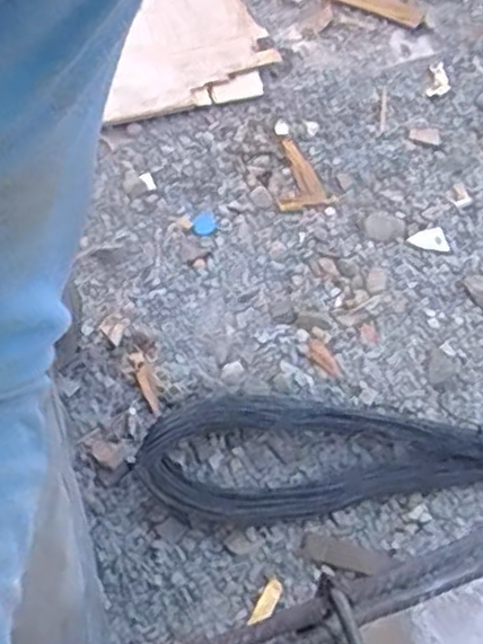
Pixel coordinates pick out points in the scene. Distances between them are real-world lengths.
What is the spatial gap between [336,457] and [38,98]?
610mm

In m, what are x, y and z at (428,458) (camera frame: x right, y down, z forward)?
(0.170, 0.123, 0.753)

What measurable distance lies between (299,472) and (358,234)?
27.0 cm

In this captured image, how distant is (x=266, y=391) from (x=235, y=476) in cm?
8.7

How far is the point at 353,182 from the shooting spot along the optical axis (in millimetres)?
913

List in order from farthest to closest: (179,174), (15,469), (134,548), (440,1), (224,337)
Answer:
1. (440,1)
2. (179,174)
3. (224,337)
4. (134,548)
5. (15,469)

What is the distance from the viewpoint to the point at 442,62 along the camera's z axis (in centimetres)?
99.9

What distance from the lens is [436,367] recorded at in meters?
0.813

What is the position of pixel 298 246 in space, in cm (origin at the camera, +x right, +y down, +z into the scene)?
(6.2, -8.2, 87.2)

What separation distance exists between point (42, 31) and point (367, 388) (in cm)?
65.0

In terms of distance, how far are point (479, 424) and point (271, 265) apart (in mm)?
262

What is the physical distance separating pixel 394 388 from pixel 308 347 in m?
0.092

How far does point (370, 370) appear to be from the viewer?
807 millimetres

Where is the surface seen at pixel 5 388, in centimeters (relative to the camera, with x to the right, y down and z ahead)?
(-8.2, 2.3, 28.3)

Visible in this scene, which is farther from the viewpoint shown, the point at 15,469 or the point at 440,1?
the point at 440,1

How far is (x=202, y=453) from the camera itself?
2.506 ft

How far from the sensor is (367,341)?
822 millimetres

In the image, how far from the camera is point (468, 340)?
0.829 metres

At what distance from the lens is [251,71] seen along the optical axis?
0.965 meters

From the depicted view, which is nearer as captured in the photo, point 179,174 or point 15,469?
point 15,469

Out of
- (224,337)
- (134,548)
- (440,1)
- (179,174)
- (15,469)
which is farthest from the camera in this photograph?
(440,1)

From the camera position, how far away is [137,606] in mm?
704

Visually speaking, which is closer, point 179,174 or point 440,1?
point 179,174
